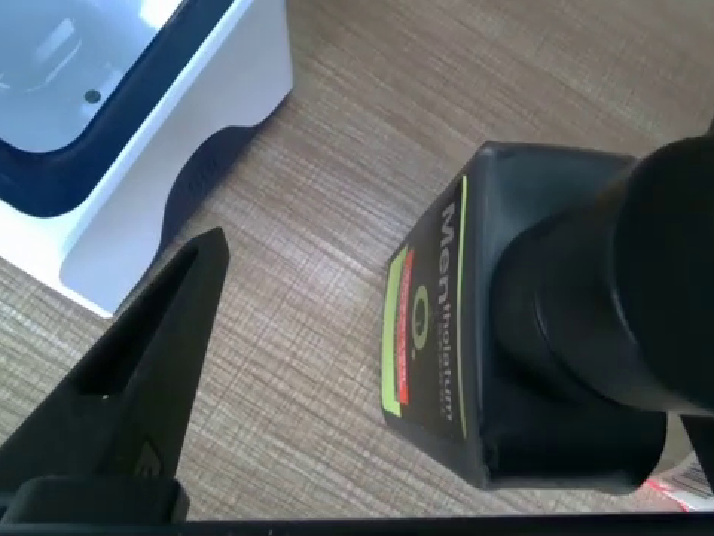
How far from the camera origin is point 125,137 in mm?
119

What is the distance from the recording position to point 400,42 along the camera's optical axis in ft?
0.68

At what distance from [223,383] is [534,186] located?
0.423 feet

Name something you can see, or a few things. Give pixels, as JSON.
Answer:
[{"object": "black box", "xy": [446, 350]}]

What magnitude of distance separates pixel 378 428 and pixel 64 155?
12.8 cm

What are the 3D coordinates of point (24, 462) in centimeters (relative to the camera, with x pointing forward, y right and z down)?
(6.7, -4.5, 2.6)

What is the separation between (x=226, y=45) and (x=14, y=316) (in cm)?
11.8

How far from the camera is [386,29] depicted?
20.7cm

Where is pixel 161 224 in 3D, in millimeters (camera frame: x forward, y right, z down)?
(154, -61, -14)

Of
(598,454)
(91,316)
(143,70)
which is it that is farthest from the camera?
(91,316)

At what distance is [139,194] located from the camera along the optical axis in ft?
0.43

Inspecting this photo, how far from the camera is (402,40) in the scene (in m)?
0.21

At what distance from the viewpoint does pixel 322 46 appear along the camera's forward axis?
7.90 inches

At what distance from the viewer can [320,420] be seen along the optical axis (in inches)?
6.85

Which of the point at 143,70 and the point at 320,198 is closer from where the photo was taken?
the point at 143,70

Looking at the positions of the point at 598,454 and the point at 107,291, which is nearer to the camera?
the point at 598,454

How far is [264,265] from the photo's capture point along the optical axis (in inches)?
7.14

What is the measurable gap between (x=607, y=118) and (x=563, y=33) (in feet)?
0.15
